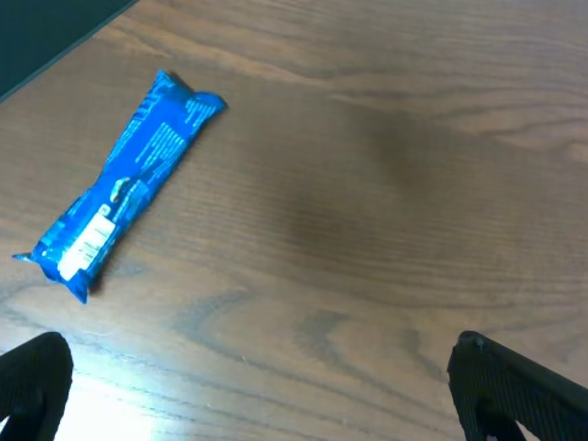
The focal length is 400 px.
how far to strafe and how far to raise or lower to aim at the blue packet at [173, 114]
0.060 meters to the left and 0.021 meters up
How far does the hand have to reach forward to get level with the blue packet at [173, 114]?
0.218 meters
